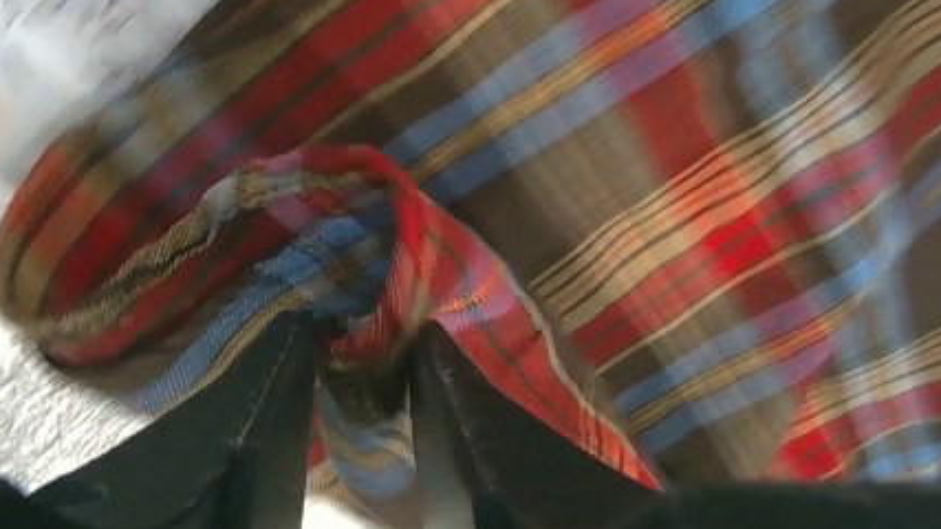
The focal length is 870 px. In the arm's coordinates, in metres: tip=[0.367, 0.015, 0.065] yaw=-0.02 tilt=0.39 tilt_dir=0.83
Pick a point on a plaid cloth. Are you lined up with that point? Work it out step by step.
Plaid cloth: pixel (660, 71)
Spot straight below the gripper: (358, 337)
Gap right in the picture ~ 0.079 m
Gap up in the picture ~ 0.024 m
Picture right, in the arm's axes = (cos(yaw), sin(yaw)) = (cos(-0.02), sin(-0.02)) = (1.000, -0.020)
Picture up, in the arm's axes = (-sin(yaw), cos(yaw)) = (0.020, 1.000)
Move = gap right * picture right + gap up * picture up = 0.079 * (1.000, -0.020) + 0.024 * (0.020, 1.000) = (0.079, 0.022) m
Target = tip + move = (0.367, 0.015) + (0.079, 0.022) = (0.446, 0.037) m
Length of the move = sqrt(0.079**2 + 0.022**2) = 0.082 m
Lined up (within 0.02 m)? 0.082 >= 0.02, so no
